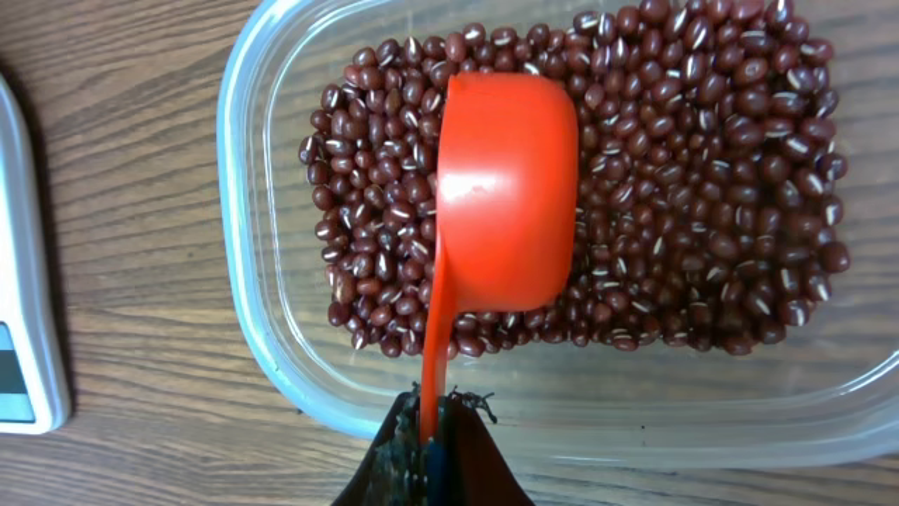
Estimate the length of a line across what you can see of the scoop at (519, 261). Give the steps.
True size ≈ 3.1 cm
Opposite edges: (435, 255), (570, 266)
Size in pixels = √((570 - 435)² + (266 - 255)²) = 135 px
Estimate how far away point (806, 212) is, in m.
0.108
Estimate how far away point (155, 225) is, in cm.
22.1
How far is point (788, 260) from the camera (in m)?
0.110
